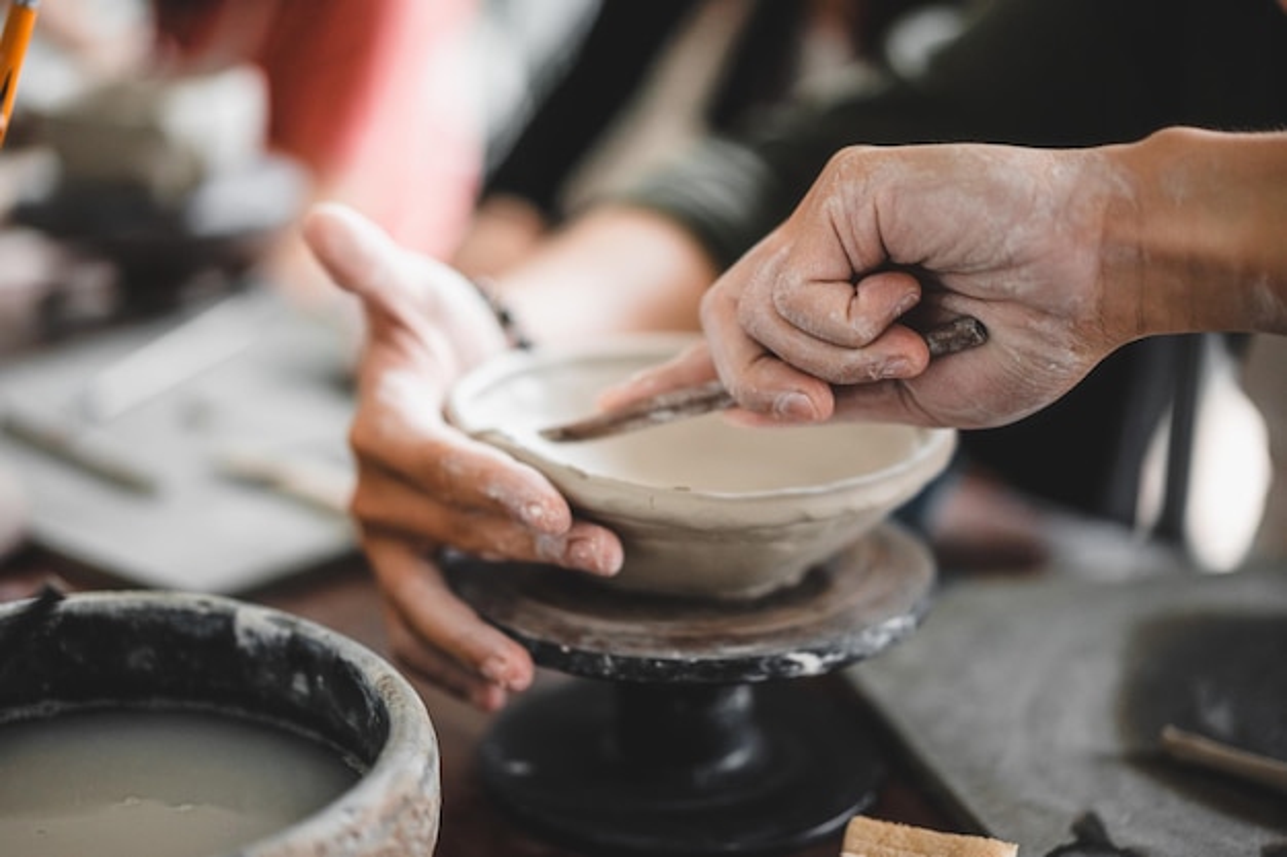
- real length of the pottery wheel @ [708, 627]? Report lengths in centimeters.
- 14.6 cm
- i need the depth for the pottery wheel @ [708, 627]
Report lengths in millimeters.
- 709 mm
